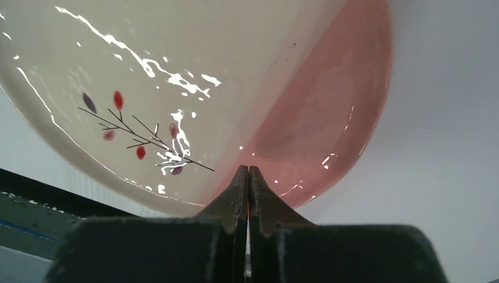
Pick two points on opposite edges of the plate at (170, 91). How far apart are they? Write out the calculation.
Physical span ≈ 21.6 cm
Opposite edges: (16, 107), (382, 107)
Span in the image = 382 − 16 = 366 px
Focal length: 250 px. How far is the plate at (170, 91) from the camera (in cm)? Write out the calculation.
Depth = focal length × physical span / span in the image = 250 × 21.6 / 366 = 14.8 cm
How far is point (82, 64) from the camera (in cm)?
14.0
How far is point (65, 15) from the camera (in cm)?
12.6
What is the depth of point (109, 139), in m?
0.170
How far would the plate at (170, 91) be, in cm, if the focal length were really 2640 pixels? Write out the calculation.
Depth = focal length × physical span / span in the image = 2640 × 21.6 / 366 = 155.8 cm
